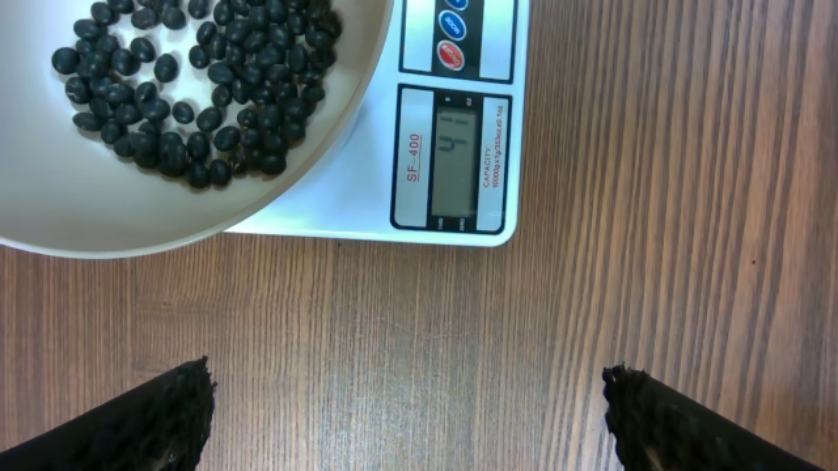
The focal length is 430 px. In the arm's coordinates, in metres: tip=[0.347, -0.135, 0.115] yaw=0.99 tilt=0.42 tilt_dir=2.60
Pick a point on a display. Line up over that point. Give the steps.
Display: pixel (455, 158)
Where the gripper would land: (423, 293)
Offset right in the picture ~ 0.015 m
Offset up in the picture ~ 0.068 m
Picture right, in the arm's axes = (cos(yaw), sin(yaw)) = (cos(0.99), sin(0.99)) = (0.549, 0.836)
Picture up, in the arm's axes = (-sin(yaw), cos(yaw)) = (-0.836, 0.549)
Move = offset right * picture right + offset up * picture up = 0.015 * (0.549, 0.836) + 0.068 * (-0.836, 0.549) = (-0.049, 0.050) m
Goal = tip + move = (0.347, -0.135) + (-0.049, 0.050) = (0.298, -0.085) m
Distance to move = sqrt((-0.049)**2 + 0.050**2) = 0.070 m
Lined up to begin with (within 0.02 m)? 0.070 >= 0.02, so no
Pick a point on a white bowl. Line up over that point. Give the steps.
White bowl: pixel (88, 208)
Where the gripper would land: (423, 293)
Offset right in the picture ~ -0.119 m
Offset up in the picture ~ 0.041 m
Picture right, in the arm's axes = (cos(yaw), sin(yaw)) = (cos(0.99), sin(0.99)) = (0.549, 0.836)
Picture up, in the arm's axes = (-sin(yaw), cos(yaw)) = (-0.836, 0.549)
Move = offset right * picture right + offset up * picture up = -0.119 * (0.549, 0.836) + 0.041 * (-0.836, 0.549) = (-0.100, -0.077) m
Goal = tip + move = (0.347, -0.135) + (-0.100, -0.077) = (0.247, -0.212) m
Distance to move = sqrt((-0.100)**2 + (-0.077)**2) = 0.126 m
Lined up to begin with (within 0.02 m)? 0.126 >= 0.02, so no
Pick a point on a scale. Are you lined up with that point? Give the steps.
Scale: pixel (414, 182)
Where the gripper would land: (423, 293)
Offset right in the picture ~ -0.004 m
Offset up in the picture ~ 0.056 m
Picture right, in the arm's axes = (cos(yaw), sin(yaw)) = (cos(0.99), sin(0.99)) = (0.549, 0.836)
Picture up, in the arm's axes = (-sin(yaw), cos(yaw)) = (-0.836, 0.549)
Move = offset right * picture right + offset up * picture up = -0.004 * (0.549, 0.836) + 0.056 * (-0.836, 0.549) = (-0.049, 0.027) m
Goal = tip + move = (0.347, -0.135) + (-0.049, 0.027) = (0.298, -0.108) m
Distance to move = sqrt((-0.049)**2 + 0.027**2) = 0.056 m
Lined up (within 0.02 m)? 0.056 >= 0.02, so no
